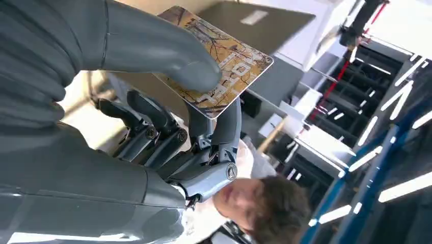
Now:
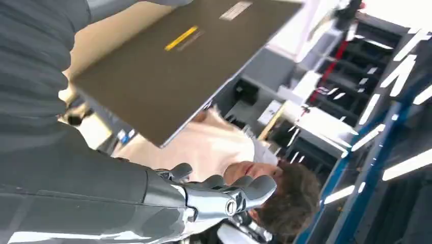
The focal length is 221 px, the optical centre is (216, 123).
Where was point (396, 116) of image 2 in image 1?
[394, 139]
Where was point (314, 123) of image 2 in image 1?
[313, 140]
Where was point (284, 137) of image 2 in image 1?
[283, 152]
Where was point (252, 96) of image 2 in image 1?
[254, 109]
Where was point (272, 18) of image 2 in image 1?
[288, 25]
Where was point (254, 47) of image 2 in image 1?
[272, 47]
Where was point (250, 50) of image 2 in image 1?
[269, 49]
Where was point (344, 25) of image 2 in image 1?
[348, 41]
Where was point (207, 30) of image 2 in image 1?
[229, 31]
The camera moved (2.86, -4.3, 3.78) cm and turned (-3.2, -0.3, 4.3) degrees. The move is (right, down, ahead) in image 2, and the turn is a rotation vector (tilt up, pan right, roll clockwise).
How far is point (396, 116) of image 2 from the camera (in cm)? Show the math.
Same point in image 1: (394, 139)
Lens distortion: small
Without the rotation = (394, 139) rotated by (3.2, 0.3, -4.3) degrees = (396, 113)
Disparity in y = 113 - 116 = -3 px, too small to triangulate
Depth by eye ≈ 360.0 cm
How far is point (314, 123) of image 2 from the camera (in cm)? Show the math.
Same point in image 1: (313, 140)
Lens distortion: small
Without the rotation = (313, 140) rotated by (3.2, 0.3, -4.3) degrees = (315, 120)
Disparity in y = 120 - 123 = -3 px, too small to triangulate
Depth by eye ≈ 504.4 cm
